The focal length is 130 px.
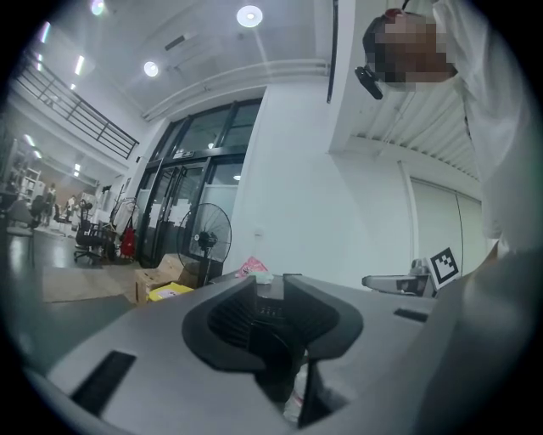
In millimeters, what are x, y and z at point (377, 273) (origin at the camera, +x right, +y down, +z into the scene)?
(1208, 674, 1149)

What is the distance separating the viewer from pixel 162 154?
3.078 m

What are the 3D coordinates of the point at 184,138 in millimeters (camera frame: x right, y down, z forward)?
(-2603, -2285, 3053)

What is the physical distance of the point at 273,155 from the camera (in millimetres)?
1729

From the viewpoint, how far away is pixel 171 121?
3317 mm

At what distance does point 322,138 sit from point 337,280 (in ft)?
6.286

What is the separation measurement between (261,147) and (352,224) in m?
1.637

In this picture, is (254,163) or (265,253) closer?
(265,253)

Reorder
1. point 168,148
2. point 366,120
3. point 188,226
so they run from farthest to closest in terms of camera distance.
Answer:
point 168,148, point 188,226, point 366,120

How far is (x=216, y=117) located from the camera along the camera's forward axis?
2.966 m

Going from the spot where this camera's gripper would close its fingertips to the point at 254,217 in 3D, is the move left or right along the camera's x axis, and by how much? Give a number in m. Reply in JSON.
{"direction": "left", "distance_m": 0.225}

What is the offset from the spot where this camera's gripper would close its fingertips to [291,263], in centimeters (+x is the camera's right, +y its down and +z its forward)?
(21.0, 49.4, 124.6)

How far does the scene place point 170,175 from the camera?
2.483 metres

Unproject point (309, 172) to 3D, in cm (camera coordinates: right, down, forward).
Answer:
(48.2, -53.7, 156.9)

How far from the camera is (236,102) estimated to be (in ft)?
9.240

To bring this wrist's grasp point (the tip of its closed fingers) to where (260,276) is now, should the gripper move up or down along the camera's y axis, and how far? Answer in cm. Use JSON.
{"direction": "down", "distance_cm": 33.7}

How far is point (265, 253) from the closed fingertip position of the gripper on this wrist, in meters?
1.381

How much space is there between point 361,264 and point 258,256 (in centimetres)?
119.0

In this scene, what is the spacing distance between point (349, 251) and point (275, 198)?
3.499 feet

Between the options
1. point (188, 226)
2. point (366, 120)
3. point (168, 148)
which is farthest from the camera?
point (168, 148)

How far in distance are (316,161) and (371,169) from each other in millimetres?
783

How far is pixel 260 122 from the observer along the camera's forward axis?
196.0 cm

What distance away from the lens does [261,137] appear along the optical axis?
1860 millimetres

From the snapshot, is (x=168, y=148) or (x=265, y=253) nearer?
(x=265, y=253)

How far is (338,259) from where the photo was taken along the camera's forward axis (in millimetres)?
1274

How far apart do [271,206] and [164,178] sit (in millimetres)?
3065
